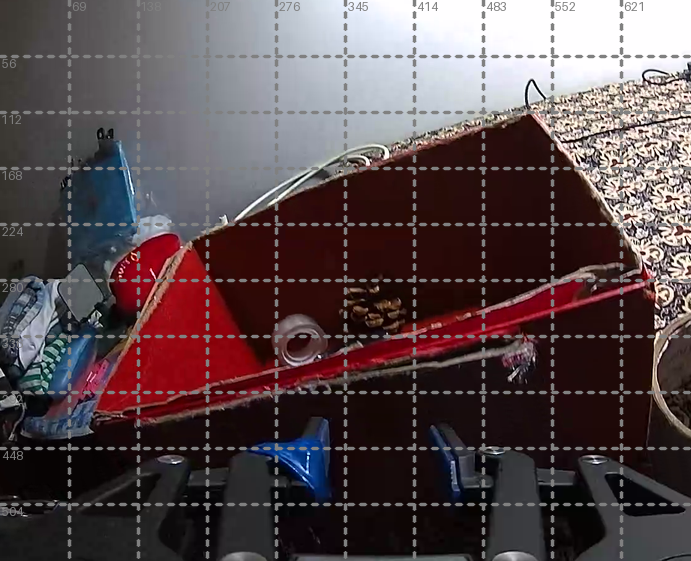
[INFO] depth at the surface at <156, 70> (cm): 69.4
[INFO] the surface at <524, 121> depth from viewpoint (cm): 27.5
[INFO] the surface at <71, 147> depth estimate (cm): 82.2
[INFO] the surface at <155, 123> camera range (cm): 75.7
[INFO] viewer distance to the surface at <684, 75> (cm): 47.0
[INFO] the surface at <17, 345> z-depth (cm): 59.4
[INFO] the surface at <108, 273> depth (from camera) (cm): 79.7
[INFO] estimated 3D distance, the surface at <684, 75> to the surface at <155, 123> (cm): 86.0
